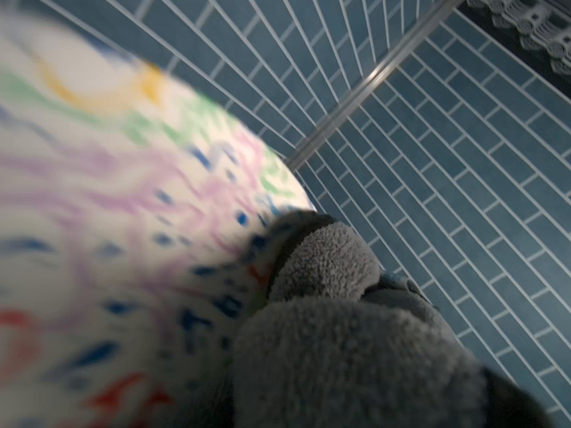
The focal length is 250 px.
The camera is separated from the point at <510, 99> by 21.2 in.
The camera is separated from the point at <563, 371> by 18.4 in.
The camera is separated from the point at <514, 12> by 21.5 in.
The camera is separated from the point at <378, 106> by 26.1 in.
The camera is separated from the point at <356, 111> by 27.1 in.
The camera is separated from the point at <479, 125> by 22.1 in.
